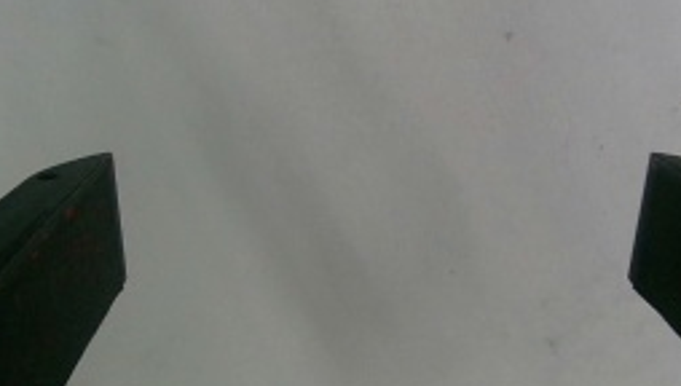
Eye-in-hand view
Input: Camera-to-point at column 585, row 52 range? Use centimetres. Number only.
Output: 17
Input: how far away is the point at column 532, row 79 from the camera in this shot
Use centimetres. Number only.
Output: 17
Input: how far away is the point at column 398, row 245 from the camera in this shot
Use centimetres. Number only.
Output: 17
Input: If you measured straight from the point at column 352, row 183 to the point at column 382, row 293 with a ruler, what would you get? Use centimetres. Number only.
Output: 3
